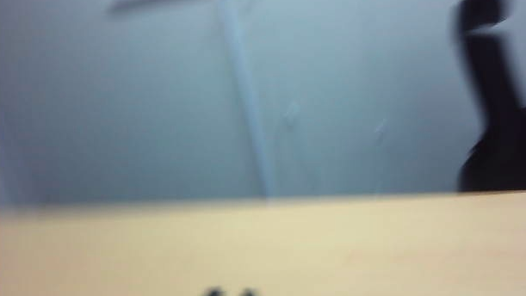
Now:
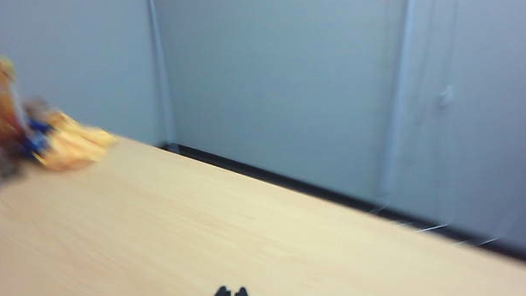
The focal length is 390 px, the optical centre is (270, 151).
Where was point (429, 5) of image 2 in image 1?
[252, 41]
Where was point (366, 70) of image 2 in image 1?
[218, 107]
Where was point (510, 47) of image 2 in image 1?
[324, 60]
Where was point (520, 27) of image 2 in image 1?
[326, 43]
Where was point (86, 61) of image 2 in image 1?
out of view
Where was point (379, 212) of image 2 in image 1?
hidden
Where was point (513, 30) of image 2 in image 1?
[322, 46]
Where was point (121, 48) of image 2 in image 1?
out of view
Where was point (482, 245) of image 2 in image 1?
hidden
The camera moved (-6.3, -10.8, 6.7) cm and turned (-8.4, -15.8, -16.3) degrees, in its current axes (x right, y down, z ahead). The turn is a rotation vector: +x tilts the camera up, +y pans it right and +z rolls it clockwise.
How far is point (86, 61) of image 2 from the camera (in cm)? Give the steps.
In image 1: out of view, so can't triangulate
Estimated depth ≈ 215.3 cm
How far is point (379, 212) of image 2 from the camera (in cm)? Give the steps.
In image 1: hidden, so can't triangulate
Estimated depth ≈ 203.1 cm
